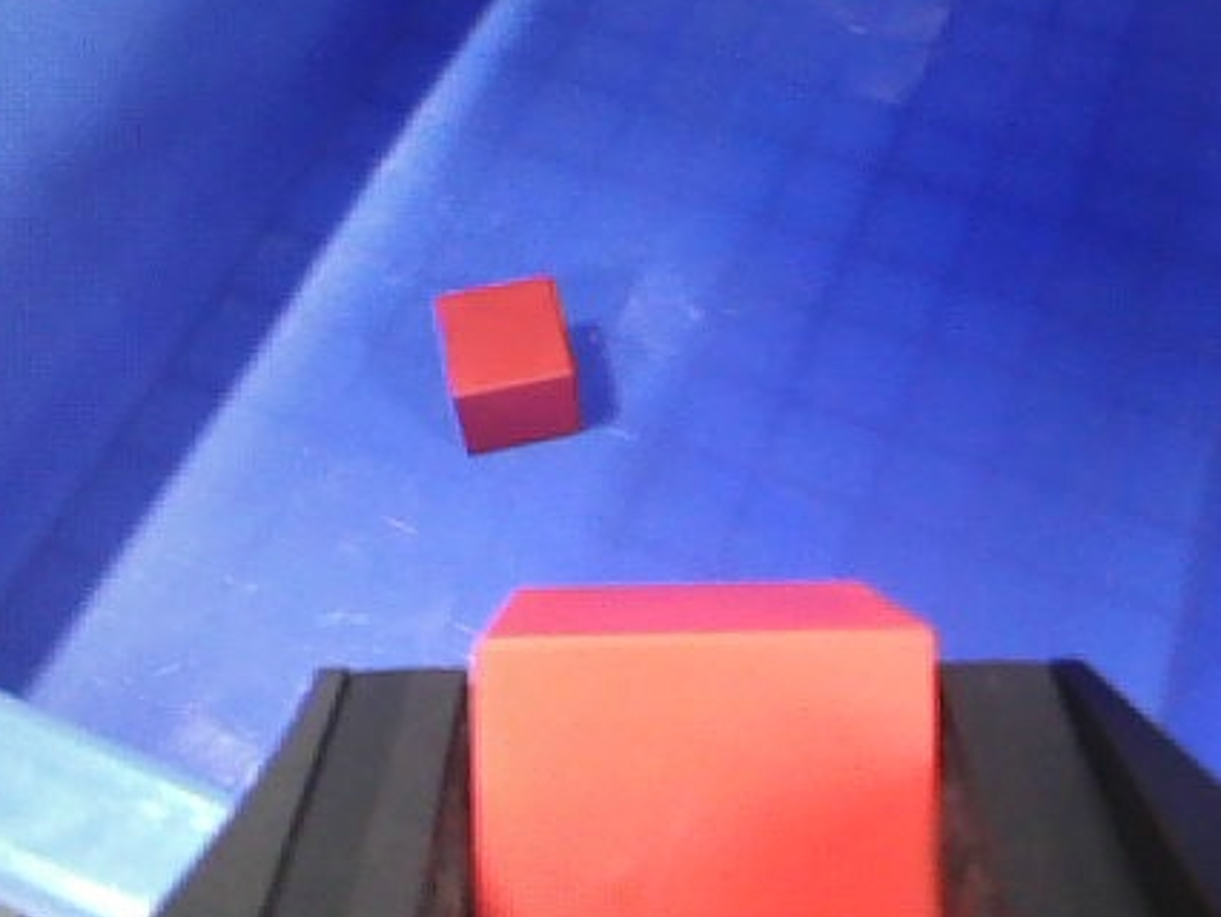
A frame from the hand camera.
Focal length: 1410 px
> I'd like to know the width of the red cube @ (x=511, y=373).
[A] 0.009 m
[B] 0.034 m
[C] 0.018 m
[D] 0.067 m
[B] 0.034 m
